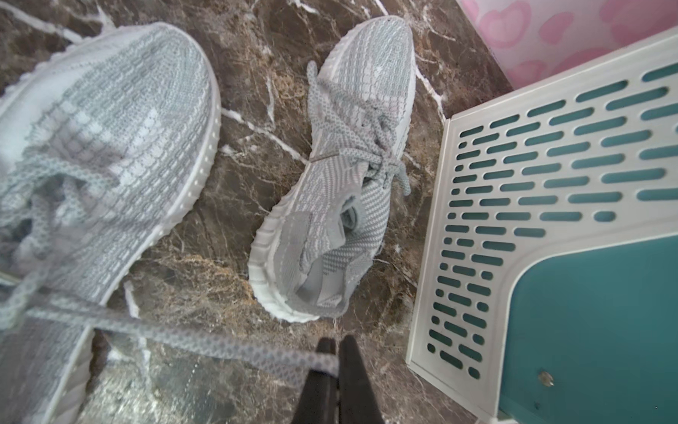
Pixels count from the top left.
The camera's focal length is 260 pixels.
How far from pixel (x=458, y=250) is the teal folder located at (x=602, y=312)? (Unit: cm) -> Straight line: 10.3 centimeters.
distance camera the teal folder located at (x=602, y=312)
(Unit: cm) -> I'd say 16.5 centimeters.
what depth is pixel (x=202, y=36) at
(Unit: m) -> Roughly 0.182 meters from the viewpoint.
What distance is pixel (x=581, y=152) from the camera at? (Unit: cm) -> Close to 18.9 centimeters.
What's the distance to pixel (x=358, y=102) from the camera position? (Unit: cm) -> 18.2 centimeters from the camera.
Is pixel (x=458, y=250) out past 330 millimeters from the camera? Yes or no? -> no
